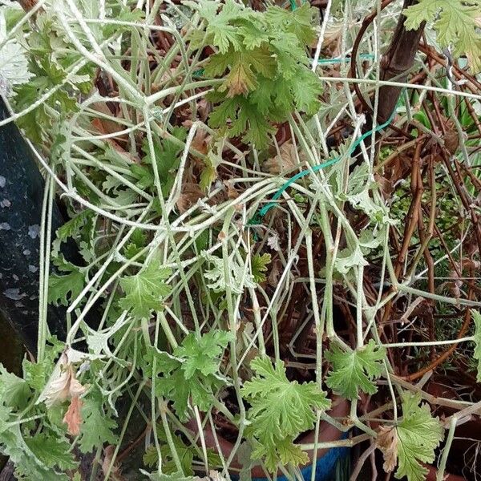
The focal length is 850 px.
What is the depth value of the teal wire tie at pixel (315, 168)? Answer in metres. 1.083
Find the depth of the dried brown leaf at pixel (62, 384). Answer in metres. 0.933
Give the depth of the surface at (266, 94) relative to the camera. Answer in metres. 1.021
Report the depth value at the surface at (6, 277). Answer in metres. 1.080
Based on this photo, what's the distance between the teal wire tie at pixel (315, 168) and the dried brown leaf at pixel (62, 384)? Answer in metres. 0.411
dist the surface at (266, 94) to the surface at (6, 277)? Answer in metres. 0.402
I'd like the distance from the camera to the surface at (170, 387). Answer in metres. 1.028
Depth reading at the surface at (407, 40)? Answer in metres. 1.044
